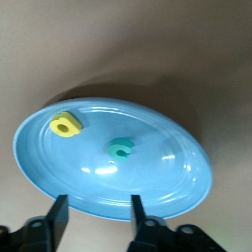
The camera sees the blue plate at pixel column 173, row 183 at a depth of 22.9 cm.
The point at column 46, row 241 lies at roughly 9.0 cm from the camera.
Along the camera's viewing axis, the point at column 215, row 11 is 12.2 cm out.
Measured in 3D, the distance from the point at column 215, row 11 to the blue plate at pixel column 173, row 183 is 16.9 cm.
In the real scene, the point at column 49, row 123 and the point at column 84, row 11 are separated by 10.4 cm, point to point.
